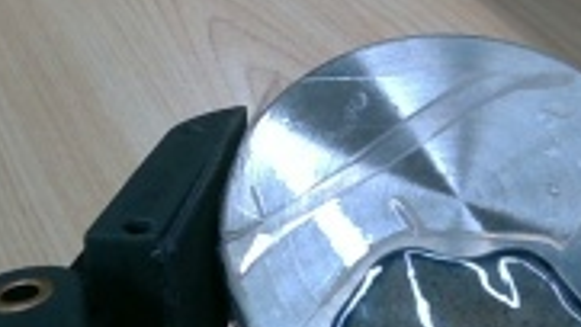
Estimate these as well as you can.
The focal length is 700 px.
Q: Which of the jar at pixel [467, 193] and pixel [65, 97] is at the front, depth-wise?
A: the jar at pixel [467, 193]
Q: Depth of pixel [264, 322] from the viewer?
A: 7.5 centimeters
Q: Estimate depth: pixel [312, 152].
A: 8.6 centimeters
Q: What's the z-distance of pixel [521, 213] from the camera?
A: 7.7 centimeters
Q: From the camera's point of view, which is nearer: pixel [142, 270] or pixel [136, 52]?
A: pixel [142, 270]
